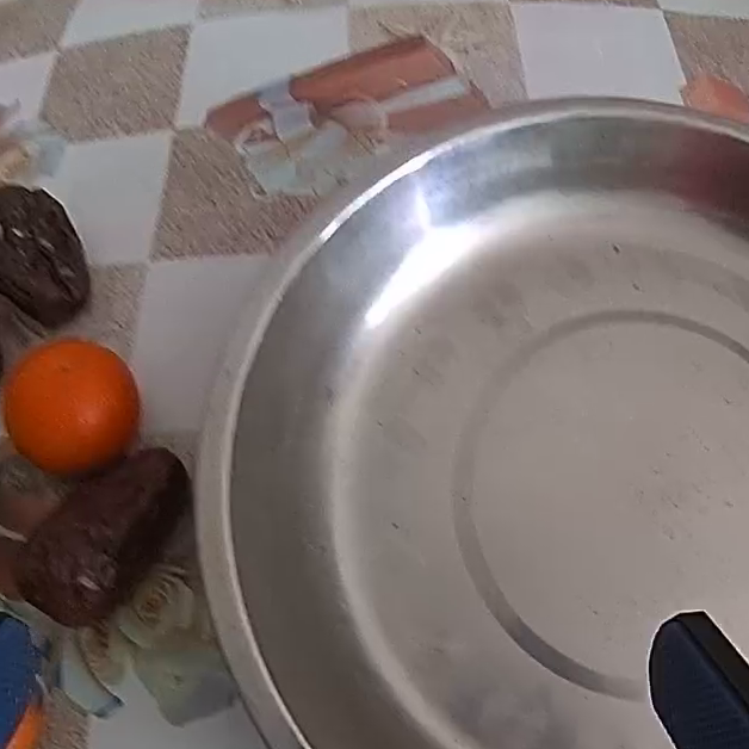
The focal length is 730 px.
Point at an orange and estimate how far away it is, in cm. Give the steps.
Pixel: (72, 403)
Endpoints: (70, 339), (70, 475)
Apparent size = 475 - 339 = 136 px
Actual size: about 3.8 cm
Depth = focal length * actual size / apparent size = 730 * 3.8 / 136 = 20.4 cm
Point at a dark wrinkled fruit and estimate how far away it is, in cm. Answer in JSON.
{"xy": [18, 236], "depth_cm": 21.8}
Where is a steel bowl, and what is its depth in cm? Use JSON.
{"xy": [608, 366], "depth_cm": 20.5}
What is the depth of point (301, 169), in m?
0.247
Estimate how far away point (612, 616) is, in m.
0.176
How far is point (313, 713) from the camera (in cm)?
15.0
